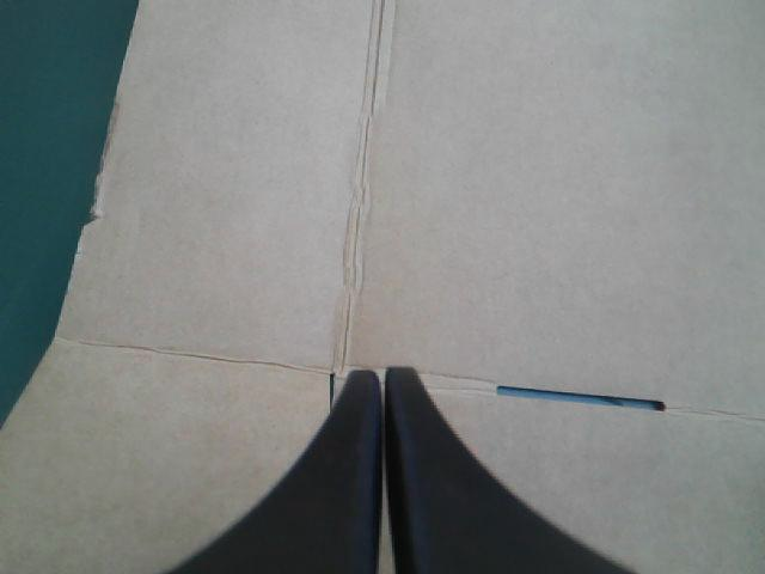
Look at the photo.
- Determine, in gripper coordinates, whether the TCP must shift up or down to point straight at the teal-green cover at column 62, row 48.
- Move the gripper up.
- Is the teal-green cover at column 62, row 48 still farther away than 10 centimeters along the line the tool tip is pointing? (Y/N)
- Y
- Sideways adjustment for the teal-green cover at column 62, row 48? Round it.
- About 0.14 meters left.
